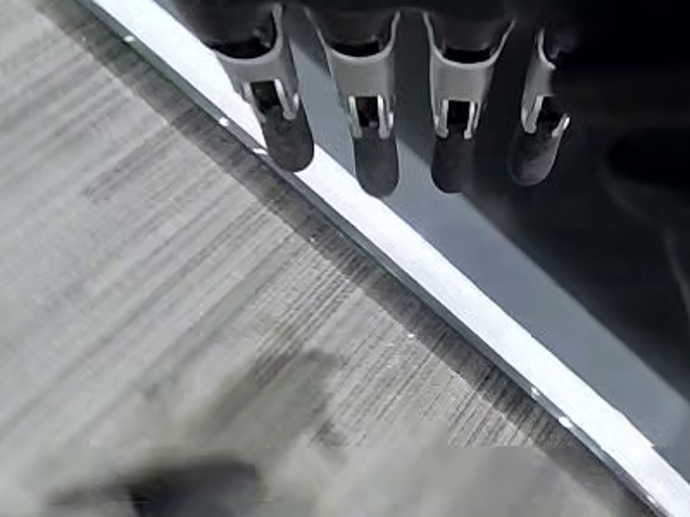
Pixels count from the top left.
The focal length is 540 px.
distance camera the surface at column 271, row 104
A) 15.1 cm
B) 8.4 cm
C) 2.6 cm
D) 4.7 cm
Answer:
A)
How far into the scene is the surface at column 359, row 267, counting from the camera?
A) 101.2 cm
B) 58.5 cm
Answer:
B)
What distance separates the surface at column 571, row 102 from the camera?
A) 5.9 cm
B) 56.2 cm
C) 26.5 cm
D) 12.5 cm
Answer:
A)
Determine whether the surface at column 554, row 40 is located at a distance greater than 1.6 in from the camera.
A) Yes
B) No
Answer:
A)
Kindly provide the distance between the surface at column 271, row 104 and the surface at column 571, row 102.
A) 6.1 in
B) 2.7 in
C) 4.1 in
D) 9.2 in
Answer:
C)
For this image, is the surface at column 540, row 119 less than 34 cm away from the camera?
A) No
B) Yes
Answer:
B)
